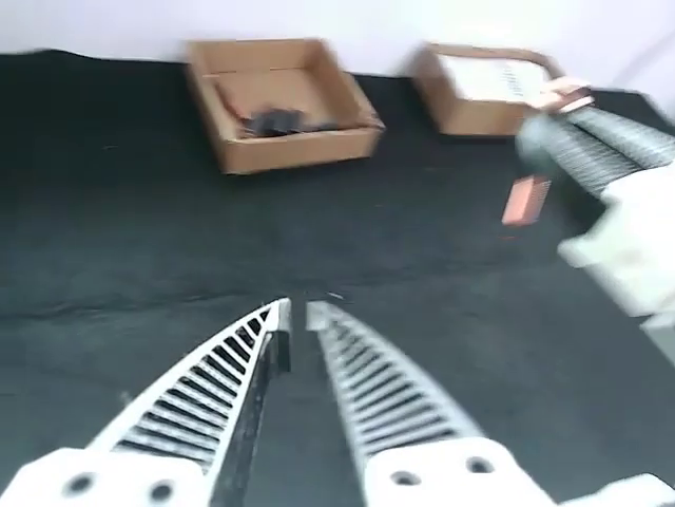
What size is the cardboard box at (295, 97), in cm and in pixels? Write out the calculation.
Physical size: about 15.9 cm
Edge pixels: (202, 110), (360, 88)
Size in pixels = sqrt((360 - 202)^2 + (110 - 88)^2) = 160 px
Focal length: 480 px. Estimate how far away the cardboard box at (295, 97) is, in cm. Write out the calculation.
Depth = focal length * physical size / size in pixels = 480 * 15.9 / 160 = 47.7 cm
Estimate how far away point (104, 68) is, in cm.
47.0
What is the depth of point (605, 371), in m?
0.413
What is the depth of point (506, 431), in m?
0.356
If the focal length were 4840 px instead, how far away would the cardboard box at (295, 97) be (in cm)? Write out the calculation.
Depth = focal length * physical size / size in pixels = 4840 * 15.9 / 160 = 481.0 cm
